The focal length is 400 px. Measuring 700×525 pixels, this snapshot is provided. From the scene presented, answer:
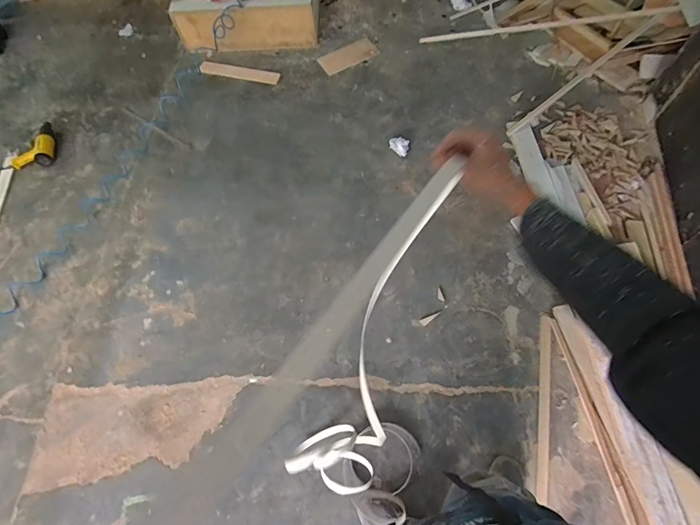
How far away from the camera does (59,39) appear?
2.014 meters

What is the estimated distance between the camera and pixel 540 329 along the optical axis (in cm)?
137.5

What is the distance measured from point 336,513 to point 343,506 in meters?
0.032

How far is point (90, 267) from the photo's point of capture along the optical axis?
158.6cm

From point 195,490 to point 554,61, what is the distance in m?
2.278

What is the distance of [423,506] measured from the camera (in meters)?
1.170

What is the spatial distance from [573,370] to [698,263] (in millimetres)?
555

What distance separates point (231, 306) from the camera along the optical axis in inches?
58.00

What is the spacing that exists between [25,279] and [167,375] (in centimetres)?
71.3

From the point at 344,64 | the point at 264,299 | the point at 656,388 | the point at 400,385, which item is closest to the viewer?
the point at 656,388

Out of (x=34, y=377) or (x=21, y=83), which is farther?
(x=21, y=83)

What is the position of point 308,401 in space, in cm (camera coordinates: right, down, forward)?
(-13.8, 46.4, 134.7)

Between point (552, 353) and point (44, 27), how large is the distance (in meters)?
2.844

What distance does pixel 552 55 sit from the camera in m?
1.878

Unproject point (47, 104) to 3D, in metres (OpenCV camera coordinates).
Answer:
(-1.422, -0.742, 1.891)

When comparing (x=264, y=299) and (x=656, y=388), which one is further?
(x=264, y=299)

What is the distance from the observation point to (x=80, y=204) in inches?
65.74

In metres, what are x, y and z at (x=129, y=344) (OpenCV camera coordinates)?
(-0.798, 0.297, 1.455)

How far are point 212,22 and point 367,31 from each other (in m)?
0.761

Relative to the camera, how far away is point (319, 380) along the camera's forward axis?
54.11 inches

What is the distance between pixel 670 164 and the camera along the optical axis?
155.7 centimetres

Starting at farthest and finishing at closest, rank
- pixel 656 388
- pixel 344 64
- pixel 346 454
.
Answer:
pixel 344 64 → pixel 346 454 → pixel 656 388

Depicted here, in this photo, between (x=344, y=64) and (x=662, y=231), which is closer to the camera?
(x=662, y=231)
